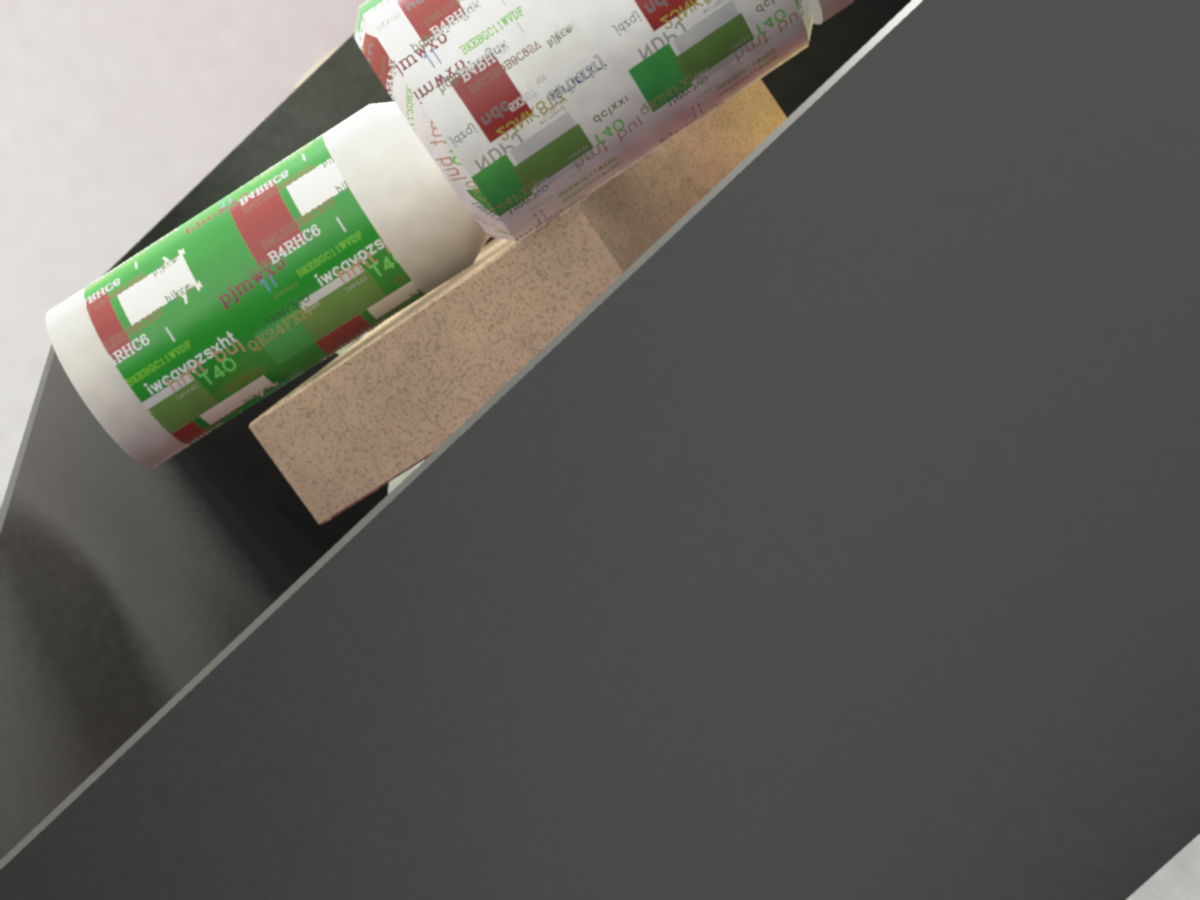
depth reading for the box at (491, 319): 650 mm
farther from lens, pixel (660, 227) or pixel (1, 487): Pixel (1, 487)
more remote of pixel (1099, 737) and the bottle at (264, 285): The bottle at (264, 285)
